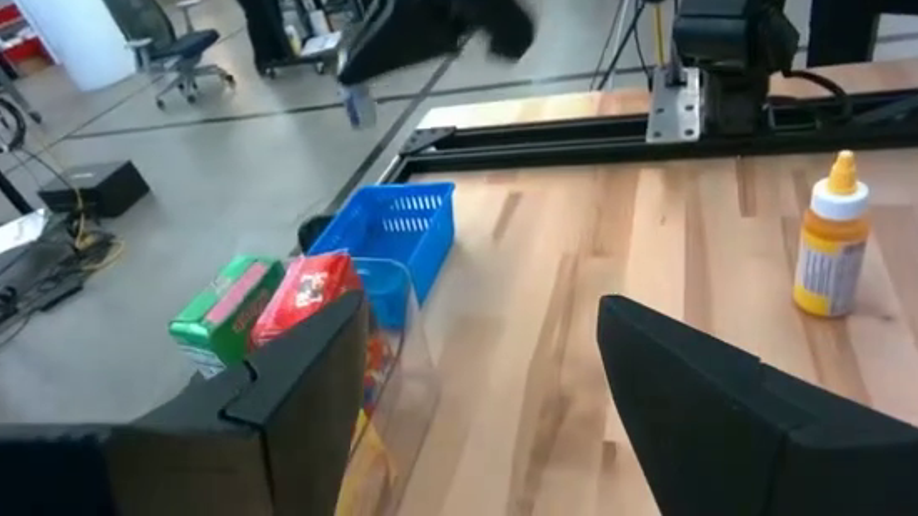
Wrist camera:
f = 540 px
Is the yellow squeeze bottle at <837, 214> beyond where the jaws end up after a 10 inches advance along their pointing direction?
No.
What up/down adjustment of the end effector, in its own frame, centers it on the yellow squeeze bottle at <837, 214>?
2.0 inches down.
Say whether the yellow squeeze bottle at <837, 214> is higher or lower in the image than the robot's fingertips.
Higher.
